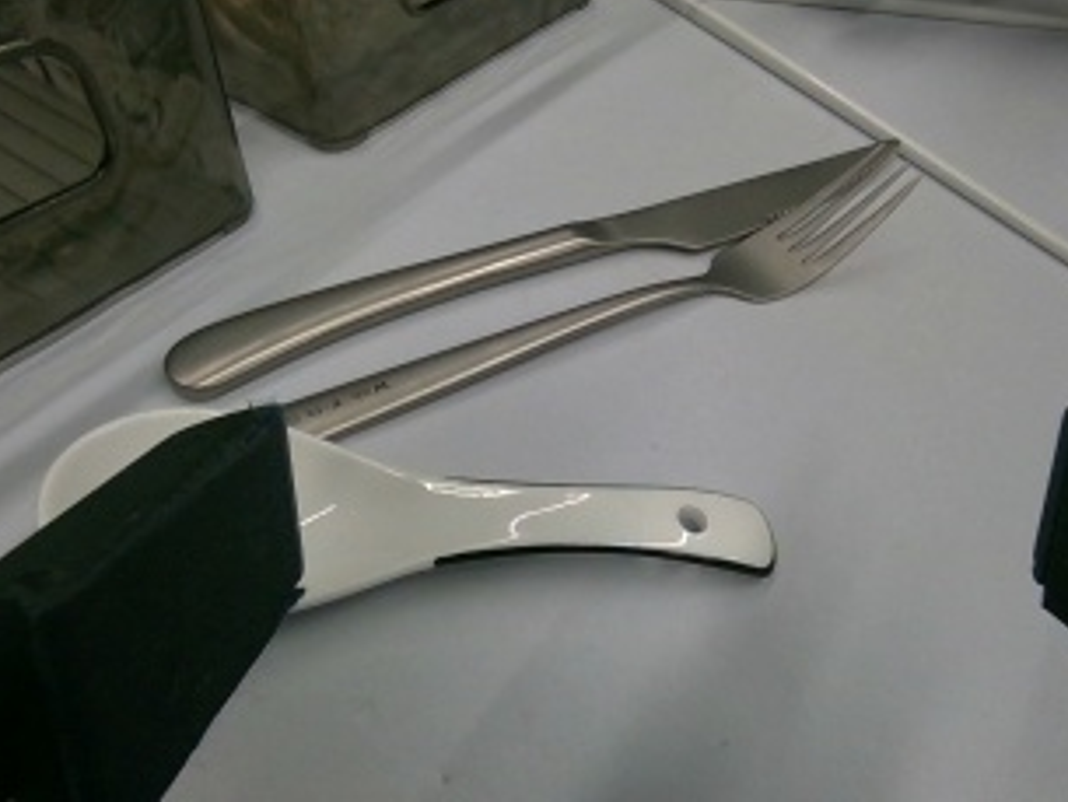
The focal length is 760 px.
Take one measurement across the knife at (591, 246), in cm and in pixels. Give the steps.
Actual size: about 20.4 cm
Opposite edges: (166, 372), (841, 173)
Size in pixels = sqrt((841 - 166)^2 + (372 - 173)^2) = 704 px
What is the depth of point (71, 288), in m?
0.18
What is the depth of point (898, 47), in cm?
32.1
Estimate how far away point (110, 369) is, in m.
0.17
